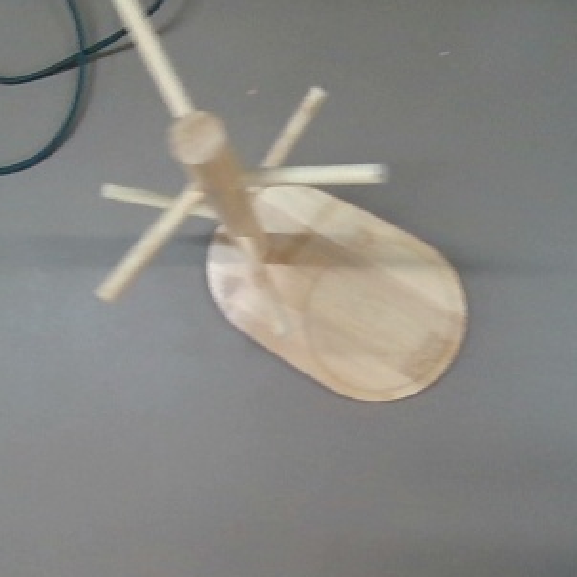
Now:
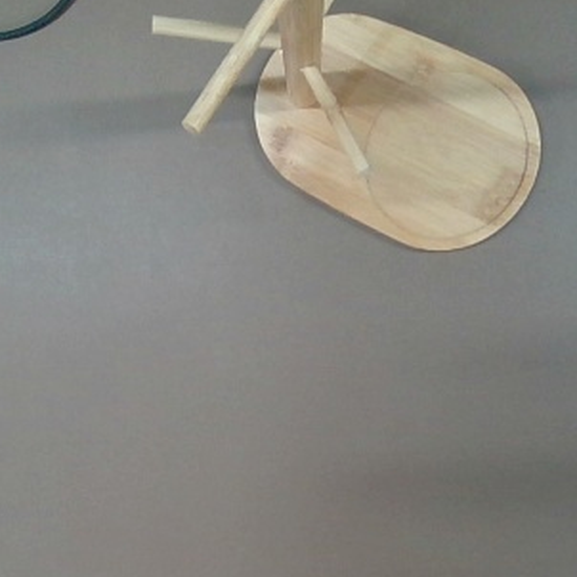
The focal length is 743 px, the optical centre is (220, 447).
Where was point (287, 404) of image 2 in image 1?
[217, 529]
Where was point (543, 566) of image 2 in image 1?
out of view
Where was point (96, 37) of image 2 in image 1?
[73, 181]
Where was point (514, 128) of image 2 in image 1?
[443, 299]
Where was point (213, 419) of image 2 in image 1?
[146, 536]
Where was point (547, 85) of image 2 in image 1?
[475, 263]
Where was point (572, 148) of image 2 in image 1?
[495, 320]
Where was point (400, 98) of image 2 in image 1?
[340, 262]
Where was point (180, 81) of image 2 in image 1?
[144, 226]
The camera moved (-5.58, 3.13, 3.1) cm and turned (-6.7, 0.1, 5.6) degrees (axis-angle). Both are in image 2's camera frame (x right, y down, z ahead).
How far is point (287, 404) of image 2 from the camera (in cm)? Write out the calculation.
Match in image 1: (217, 529)
Lens distortion: small
Corrected for the turn = (217, 529) rotated by (6.7, -0.1, -5.6) degrees = (219, 442)
Disparity in x = 219 − 287 = -68 px
Pixels from centre = 219 − 220 = -1 px
Depth = (focal length × move right − pixels from centre × move ahead) ÷ disparity = (743 × (-5.58) − (-1) × 3.1) ÷ (-68) = (-4145.94 − (-3.1)) ÷ (-68) = -4142.84 ÷ (-68) = 60.9 cm
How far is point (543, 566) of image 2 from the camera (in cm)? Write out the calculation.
Match in image 1: out of view, so can't triangulate
Estimated depth ≈ 62.0 cm
